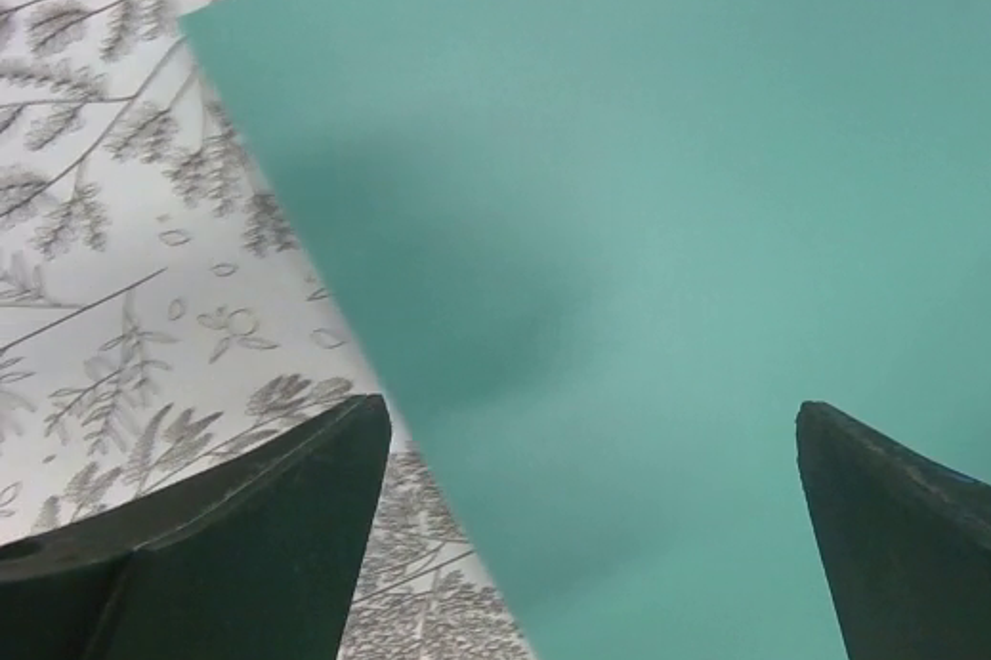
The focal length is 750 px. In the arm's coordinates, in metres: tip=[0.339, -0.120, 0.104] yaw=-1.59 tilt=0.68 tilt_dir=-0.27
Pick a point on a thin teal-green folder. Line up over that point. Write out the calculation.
Thin teal-green folder: at (652, 155)
Spot straight below the gripper: (538, 323)
Gap right in the image: about 0.035 m
Gap up in the image: about 0.051 m
Image right, in the arm's axes = (cos(yaw), sin(yaw)) = (cos(-1.59), sin(-1.59)) = (-0.019, -1.000)
Image up, in the arm's axes = (-sin(yaw), cos(yaw)) = (1.000, -0.019)
Move = gap right * image right + gap up * image up = 0.035 * (-0.019, -1.000) + 0.051 * (1.000, -0.019) = (0.050, -0.036) m
Target = tip + move = (0.339, -0.120) + (0.050, -0.036) = (0.389, -0.156) m
Length of the move = sqrt(0.050^2 + (-0.036)^2) = 0.062 m
Lined up before the move (within 0.02 m)? 0.062 >= 0.02, so no
